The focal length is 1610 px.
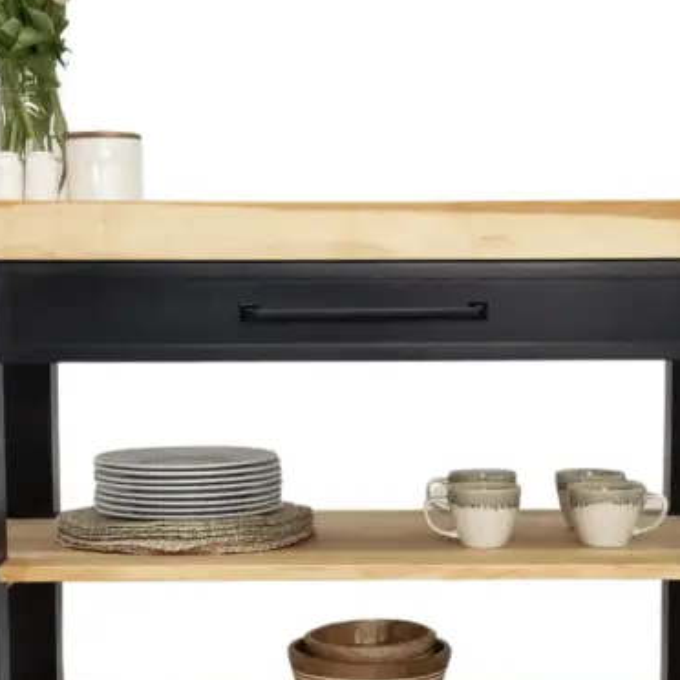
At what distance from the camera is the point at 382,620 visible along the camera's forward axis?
131 inches

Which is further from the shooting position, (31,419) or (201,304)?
(31,419)

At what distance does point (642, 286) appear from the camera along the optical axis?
112 inches

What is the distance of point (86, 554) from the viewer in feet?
9.71

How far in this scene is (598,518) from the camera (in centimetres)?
301

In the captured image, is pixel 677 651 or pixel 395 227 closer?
pixel 395 227

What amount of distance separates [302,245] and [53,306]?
17.7 inches

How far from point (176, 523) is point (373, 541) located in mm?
383

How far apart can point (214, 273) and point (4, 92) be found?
586mm

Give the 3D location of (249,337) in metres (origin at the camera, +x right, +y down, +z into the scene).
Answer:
(-0.16, 0.00, 2.82)

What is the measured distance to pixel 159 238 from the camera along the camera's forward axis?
9.15ft

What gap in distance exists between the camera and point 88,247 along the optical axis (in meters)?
2.79

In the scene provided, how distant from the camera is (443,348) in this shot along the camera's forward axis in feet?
9.30

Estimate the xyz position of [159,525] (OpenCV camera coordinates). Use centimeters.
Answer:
(-34, 35, 304)

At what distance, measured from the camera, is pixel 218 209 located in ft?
9.13

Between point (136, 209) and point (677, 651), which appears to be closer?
point (136, 209)

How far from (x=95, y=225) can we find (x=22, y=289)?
0.57ft

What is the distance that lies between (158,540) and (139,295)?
48cm

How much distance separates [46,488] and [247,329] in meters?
0.86

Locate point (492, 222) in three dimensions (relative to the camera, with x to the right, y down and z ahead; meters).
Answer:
(0.26, -0.20, 2.79)

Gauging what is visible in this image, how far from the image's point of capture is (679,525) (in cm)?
330
